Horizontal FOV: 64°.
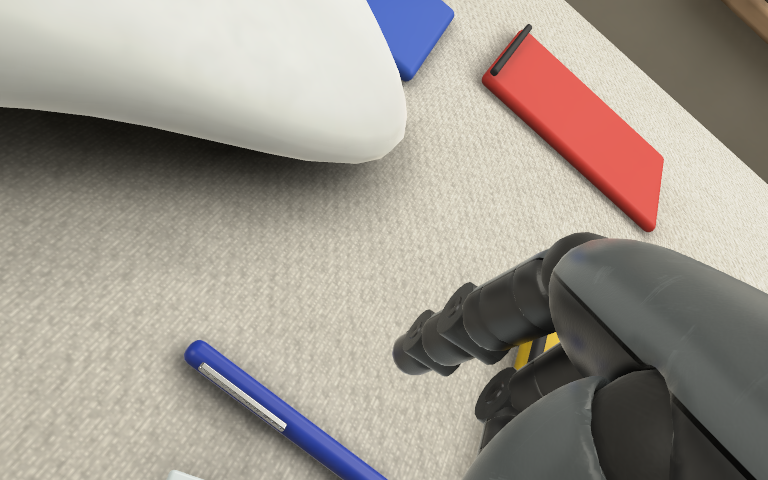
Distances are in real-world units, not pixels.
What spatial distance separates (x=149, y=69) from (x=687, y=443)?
25.6cm

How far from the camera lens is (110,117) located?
27.7 centimetres

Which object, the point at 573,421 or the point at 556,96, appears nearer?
the point at 573,421

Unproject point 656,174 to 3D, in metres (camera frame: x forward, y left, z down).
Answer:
(0.714, -0.315, -0.076)

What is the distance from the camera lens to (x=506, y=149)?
1.915 ft

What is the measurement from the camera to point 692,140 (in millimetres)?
897

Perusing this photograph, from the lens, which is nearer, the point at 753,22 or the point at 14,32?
the point at 14,32

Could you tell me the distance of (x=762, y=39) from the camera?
1151 millimetres

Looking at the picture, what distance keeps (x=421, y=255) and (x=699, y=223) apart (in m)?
0.47

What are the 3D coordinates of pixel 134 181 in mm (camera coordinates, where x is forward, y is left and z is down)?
(339, 137, -32)

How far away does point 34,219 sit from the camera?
11.66 inches

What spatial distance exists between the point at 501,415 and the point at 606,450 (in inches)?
3.37

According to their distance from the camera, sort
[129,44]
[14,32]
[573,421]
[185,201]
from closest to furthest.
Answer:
[573,421] < [14,32] < [129,44] < [185,201]

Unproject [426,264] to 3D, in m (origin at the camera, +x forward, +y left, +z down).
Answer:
(0.432, -0.030, 0.017)

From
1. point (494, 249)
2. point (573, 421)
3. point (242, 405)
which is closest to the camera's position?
point (573, 421)

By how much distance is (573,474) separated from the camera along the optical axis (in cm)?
7.9

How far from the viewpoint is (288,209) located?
0.39m

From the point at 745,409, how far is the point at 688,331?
1.7 cm

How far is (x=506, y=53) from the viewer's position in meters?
0.65

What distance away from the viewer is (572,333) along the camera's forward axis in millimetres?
108

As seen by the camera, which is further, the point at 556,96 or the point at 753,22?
the point at 753,22

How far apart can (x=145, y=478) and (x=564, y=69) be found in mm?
648

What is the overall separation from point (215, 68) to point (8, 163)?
0.12 metres
